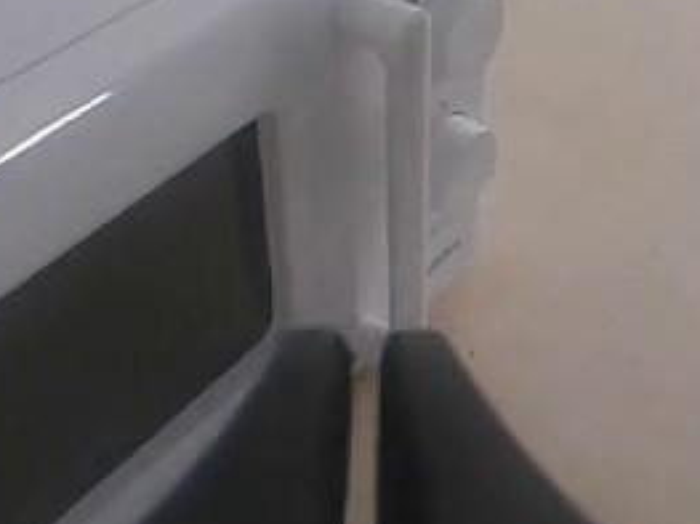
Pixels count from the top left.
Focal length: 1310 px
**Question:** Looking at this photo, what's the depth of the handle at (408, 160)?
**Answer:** It's 18.2 in away.

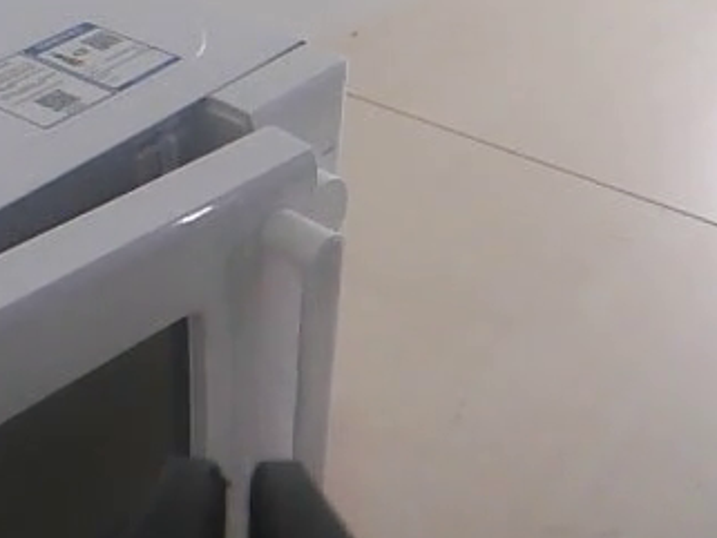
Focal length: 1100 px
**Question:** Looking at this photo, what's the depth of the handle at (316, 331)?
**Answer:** It's 18.0 in away.

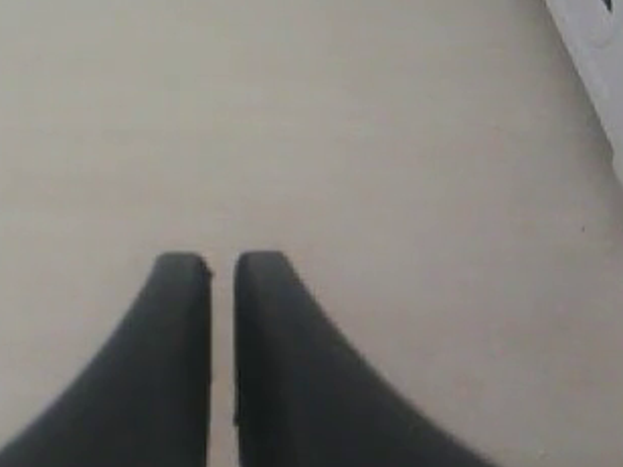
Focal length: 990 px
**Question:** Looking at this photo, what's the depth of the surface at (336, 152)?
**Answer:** It's 17.3 in away.

